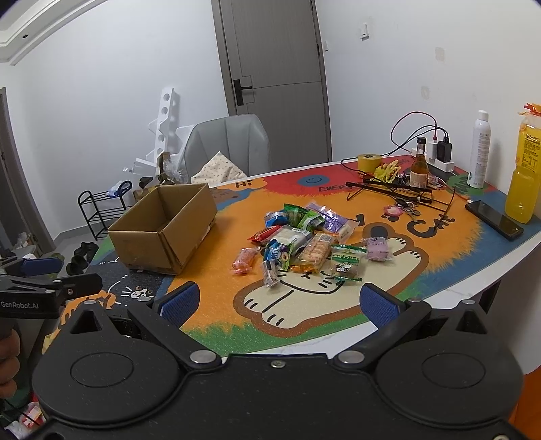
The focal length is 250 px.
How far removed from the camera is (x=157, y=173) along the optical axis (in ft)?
6.385

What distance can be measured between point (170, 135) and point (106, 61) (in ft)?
3.416

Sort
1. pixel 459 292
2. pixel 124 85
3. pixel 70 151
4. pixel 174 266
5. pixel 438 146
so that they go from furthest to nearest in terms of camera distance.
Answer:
pixel 70 151, pixel 124 85, pixel 438 146, pixel 174 266, pixel 459 292

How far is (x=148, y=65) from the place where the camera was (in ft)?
5.522

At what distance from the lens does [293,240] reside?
1.494 feet

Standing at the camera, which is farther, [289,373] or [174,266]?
[174,266]

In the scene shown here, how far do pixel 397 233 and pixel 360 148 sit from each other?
1.368 meters

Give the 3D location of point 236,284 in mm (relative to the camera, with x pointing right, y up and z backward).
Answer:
(-70, -104, -422)

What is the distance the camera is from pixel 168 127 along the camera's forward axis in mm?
1917

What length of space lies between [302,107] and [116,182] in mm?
1938

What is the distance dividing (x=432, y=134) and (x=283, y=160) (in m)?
1.604

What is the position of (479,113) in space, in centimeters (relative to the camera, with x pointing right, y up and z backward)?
(58.7, 31.8, -50.4)

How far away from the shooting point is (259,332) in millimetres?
329

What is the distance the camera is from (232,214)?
2.109 feet

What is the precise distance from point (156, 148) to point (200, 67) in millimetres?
804

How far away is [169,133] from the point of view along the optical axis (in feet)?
6.499

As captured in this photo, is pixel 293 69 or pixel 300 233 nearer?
pixel 300 233

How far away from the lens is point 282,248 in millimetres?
436

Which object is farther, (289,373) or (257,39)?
(257,39)

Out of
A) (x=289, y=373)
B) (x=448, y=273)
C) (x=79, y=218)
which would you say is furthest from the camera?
(x=79, y=218)

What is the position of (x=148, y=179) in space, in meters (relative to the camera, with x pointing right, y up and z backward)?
(-1.102, 0.374, -1.954)

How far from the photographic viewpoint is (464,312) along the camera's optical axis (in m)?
0.071

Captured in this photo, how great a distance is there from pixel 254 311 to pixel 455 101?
3.207 feet
